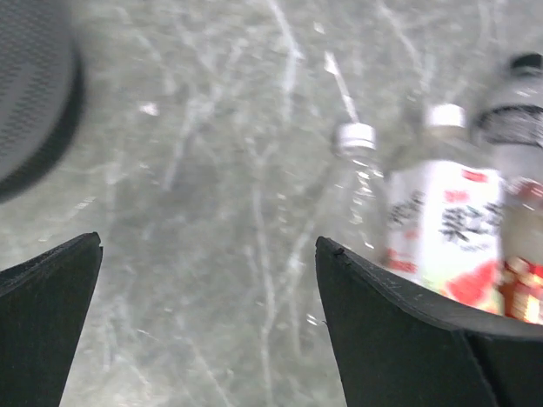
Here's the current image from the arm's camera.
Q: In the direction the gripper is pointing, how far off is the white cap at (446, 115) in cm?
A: 18.3 centimeters.
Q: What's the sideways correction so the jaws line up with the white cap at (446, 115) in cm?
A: Right: 19.9 centimeters.
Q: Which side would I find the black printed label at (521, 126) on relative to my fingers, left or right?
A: Right.
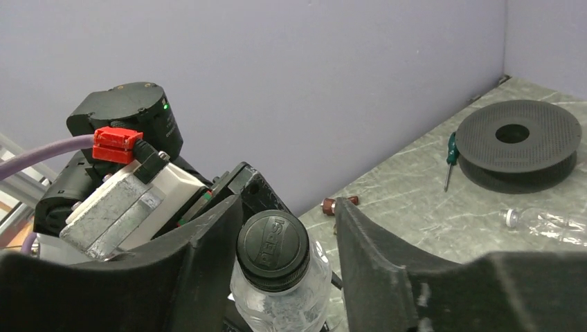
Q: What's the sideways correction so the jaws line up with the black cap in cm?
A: Left: 0.6 centimeters.
